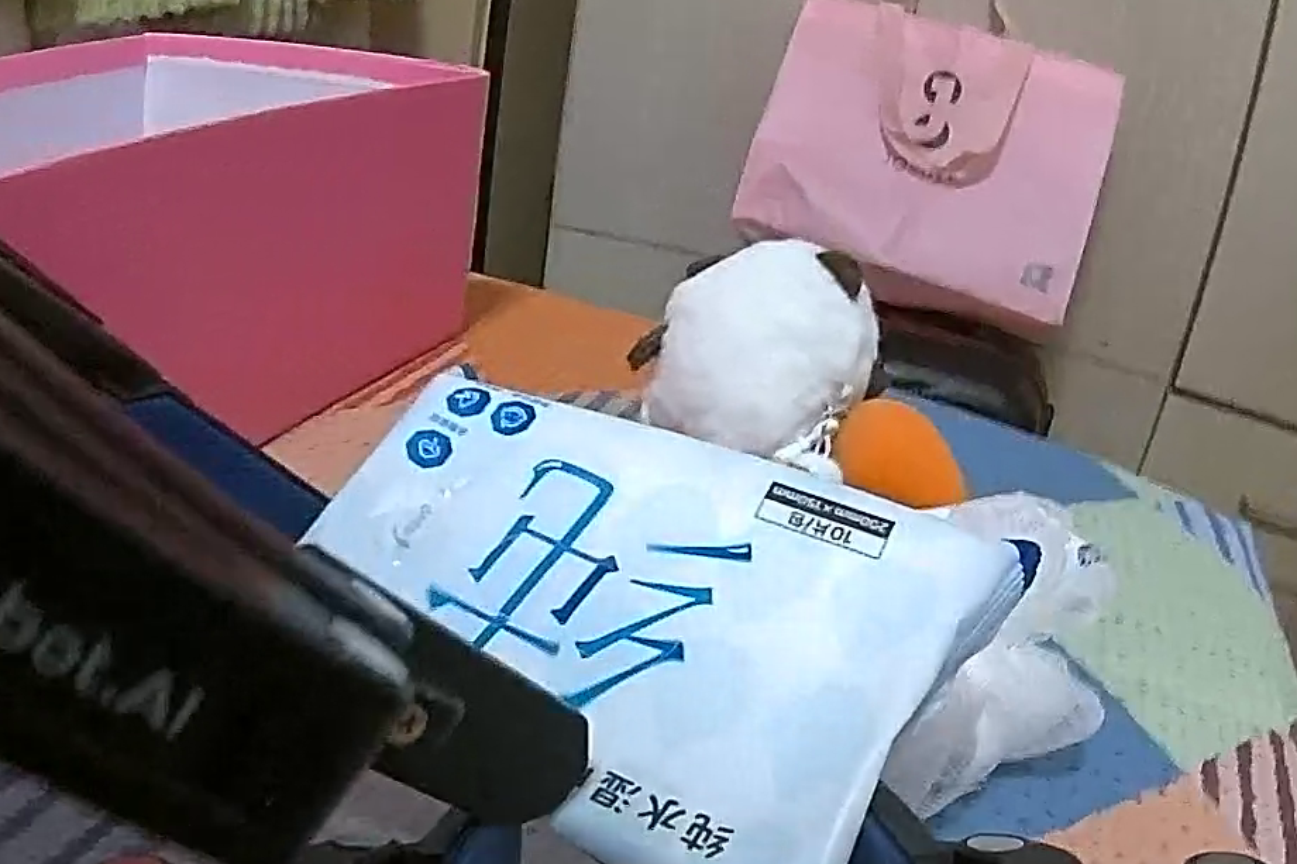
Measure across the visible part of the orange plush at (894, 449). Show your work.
True span: about 4.1 cm
Opposite edges: (839, 429), (962, 475)
Apparent span = sqrt((962 - 839)^2 + (475 - 429)^2) = 131 px
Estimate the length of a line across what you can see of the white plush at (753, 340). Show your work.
True span: about 6.8 cm
Opposite edges: (665, 314), (870, 375)
Apparent span = sqrt((870 - 665)^2 + (375 - 314)^2) = 214 px
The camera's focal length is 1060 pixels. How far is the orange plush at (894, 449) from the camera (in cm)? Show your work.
Depth = focal length * true span / apparent span = 1060 * 4.1 / 131 = 33.2 cm
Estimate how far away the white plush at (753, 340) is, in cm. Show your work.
Depth = focal length * true span / apparent span = 1060 * 6.8 / 214 = 33.7 cm
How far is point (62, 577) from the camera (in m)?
0.058
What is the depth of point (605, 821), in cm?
13.4
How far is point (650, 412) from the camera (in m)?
0.343
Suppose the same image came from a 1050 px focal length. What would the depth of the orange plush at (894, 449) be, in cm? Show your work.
Depth = focal length * true span / apparent span = 1050 * 4.1 / 131 = 32.9 cm
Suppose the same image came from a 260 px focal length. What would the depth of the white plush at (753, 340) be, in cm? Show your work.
Depth = focal length * true span / apparent span = 260 * 6.8 / 214 = 8.3 cm
